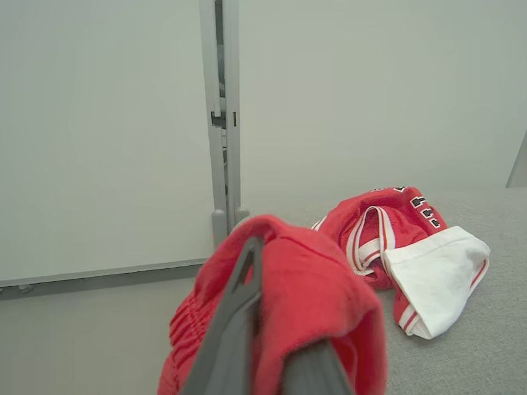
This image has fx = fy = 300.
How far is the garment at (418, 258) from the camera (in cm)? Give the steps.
Real size ≈ 16.6 cm
Edge pixels: (362, 195), (463, 308)
Size in the image = √((463 - 362)² + (308 - 195)²) = 152 px
Depth = focal length × real size / size in the image = 300 × 16.6 / 152 = 32.8 cm
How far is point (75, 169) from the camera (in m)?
0.743
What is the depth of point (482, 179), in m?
0.999
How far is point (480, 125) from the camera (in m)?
0.908
